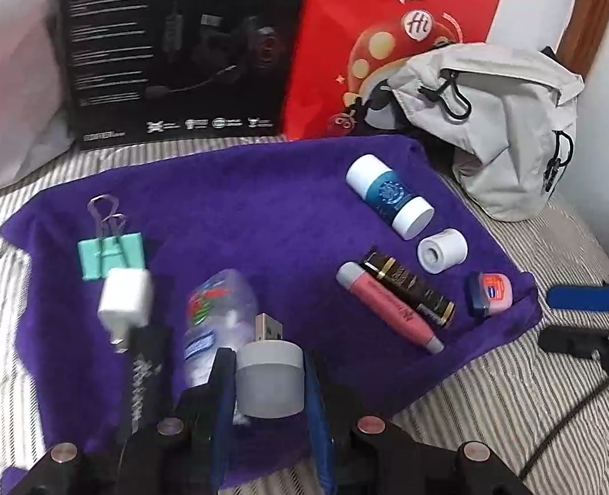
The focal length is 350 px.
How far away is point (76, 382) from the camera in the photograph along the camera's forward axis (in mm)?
143

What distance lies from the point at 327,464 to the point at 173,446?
3.6 cm

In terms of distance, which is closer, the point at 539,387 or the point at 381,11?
the point at 539,387

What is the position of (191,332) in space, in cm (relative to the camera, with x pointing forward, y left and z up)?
(17.1, 5.8, -4.4)

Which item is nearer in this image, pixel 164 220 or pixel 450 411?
pixel 450 411

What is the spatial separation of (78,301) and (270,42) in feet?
0.868

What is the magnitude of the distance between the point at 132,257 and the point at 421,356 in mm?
200

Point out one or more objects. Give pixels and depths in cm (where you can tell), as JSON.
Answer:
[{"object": "white cap", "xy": [442, 250], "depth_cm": 25.2}, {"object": "teal binder clip", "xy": [111, 256], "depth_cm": 20.0}, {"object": "clear bottle", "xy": [217, 319]}, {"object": "grey USB plug-in light", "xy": [271, 376], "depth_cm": 10.5}, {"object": "purple towel", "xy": [274, 204], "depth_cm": 28.0}, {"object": "grey cloth bag", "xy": [502, 124], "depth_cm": 29.0}]

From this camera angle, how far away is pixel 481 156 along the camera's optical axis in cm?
29.3

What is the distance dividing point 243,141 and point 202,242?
0.494 feet

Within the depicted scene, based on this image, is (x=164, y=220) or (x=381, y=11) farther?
(x=381, y=11)

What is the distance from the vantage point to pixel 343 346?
21.1 centimetres

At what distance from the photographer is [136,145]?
31.1 centimetres

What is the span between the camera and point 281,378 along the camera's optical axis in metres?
0.105

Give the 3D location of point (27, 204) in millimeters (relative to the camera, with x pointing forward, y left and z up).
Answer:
(185, 188, 33)

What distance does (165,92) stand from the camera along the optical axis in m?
0.282

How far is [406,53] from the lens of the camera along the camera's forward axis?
30.1 cm

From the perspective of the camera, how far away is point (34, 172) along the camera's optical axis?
259mm
